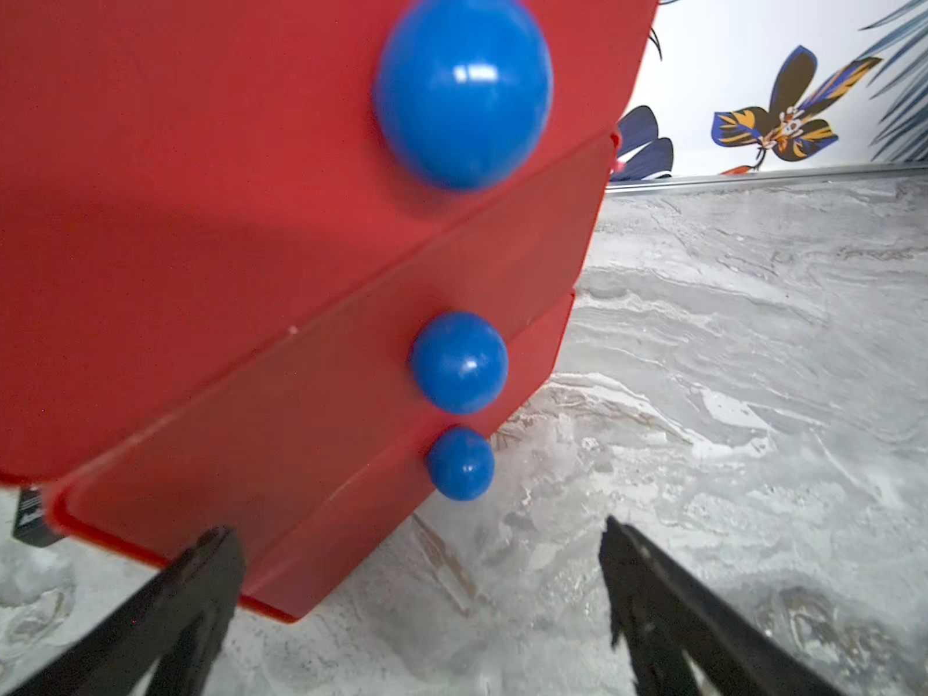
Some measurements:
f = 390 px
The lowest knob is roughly 29 mm across.
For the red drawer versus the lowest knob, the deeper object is the lowest knob.
